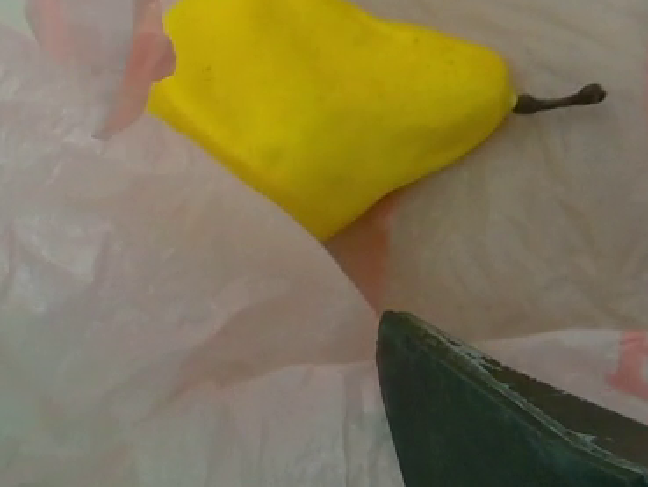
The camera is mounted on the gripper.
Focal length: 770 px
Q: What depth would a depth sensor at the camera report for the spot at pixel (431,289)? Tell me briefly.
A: Measured from the camera, the spot at pixel (431,289) is 213 millimeters away.
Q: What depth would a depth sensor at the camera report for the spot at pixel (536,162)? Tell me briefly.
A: Measured from the camera, the spot at pixel (536,162) is 202 millimeters away.
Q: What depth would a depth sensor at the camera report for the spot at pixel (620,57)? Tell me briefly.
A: Measured from the camera, the spot at pixel (620,57) is 195 millimeters away.
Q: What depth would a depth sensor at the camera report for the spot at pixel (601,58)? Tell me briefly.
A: Measured from the camera, the spot at pixel (601,58) is 197 millimeters away.
